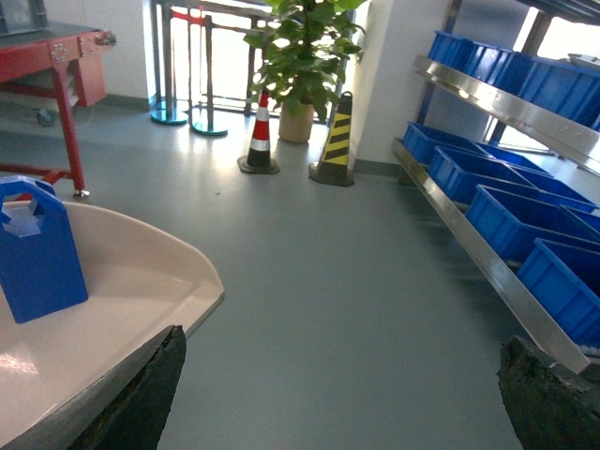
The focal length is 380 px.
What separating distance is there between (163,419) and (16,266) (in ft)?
0.730

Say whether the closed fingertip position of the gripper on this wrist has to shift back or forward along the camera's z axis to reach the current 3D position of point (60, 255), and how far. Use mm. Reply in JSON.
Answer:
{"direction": "forward", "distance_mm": 159}

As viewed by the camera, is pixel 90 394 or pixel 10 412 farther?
pixel 10 412

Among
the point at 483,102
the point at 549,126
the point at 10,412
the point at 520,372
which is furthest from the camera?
the point at 483,102

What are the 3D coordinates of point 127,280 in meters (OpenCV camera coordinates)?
(-0.148, 0.040, 0.306)

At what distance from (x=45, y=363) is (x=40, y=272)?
0.061 meters

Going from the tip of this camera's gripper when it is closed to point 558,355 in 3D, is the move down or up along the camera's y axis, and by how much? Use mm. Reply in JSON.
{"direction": "down", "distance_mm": 372}

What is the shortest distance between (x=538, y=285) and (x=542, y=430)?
1.535 metres

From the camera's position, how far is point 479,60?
191.8 cm

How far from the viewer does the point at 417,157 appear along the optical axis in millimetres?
2477

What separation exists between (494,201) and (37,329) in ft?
5.818

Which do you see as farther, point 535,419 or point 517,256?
point 517,256

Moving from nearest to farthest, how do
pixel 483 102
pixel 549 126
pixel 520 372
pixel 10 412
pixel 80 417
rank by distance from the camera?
pixel 80 417 < pixel 520 372 < pixel 10 412 < pixel 549 126 < pixel 483 102

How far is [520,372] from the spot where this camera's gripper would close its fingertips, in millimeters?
45

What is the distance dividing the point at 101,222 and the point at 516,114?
171.0 cm

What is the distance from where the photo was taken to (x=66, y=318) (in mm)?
270

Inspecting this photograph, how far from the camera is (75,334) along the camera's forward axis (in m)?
0.260

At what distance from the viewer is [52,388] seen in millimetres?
226

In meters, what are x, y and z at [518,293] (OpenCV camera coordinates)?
(0.804, 0.236, 1.417)

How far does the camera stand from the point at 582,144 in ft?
4.002

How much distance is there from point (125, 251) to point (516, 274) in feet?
5.115

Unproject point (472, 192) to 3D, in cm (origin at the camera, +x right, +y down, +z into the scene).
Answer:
(88.5, -21.1, 200.1)

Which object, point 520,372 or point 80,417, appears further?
point 520,372

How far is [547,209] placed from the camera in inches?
73.37

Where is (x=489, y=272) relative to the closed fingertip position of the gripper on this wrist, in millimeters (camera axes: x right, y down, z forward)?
(768, 149, 1490)

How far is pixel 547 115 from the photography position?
54.61 inches

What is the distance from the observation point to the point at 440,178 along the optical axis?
2.179 m
